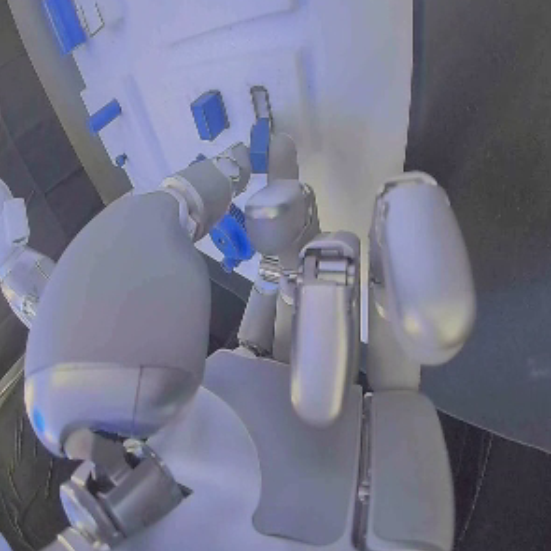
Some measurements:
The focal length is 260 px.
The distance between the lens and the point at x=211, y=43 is 12.0 cm.
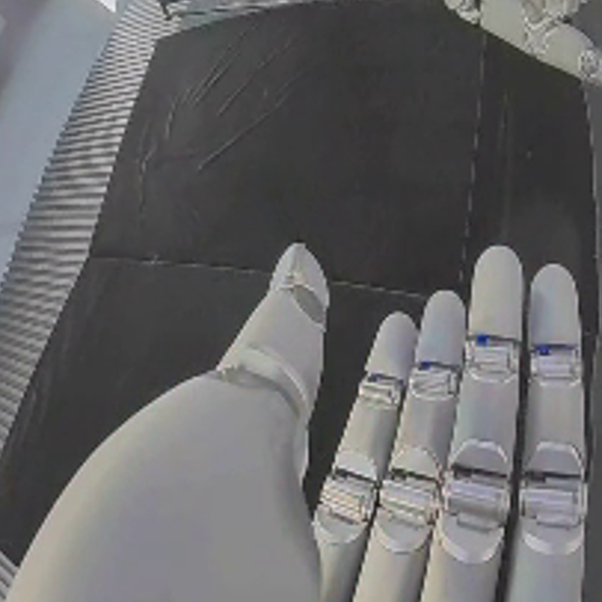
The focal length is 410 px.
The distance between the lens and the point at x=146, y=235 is 107.7 cm.
